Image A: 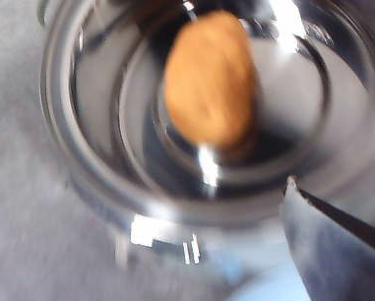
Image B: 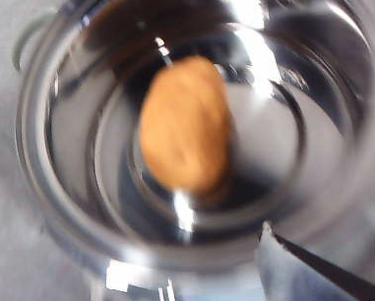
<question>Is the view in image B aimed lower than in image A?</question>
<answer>no</answer>
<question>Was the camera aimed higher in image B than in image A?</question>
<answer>yes</answer>
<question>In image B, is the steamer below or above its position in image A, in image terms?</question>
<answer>below</answer>
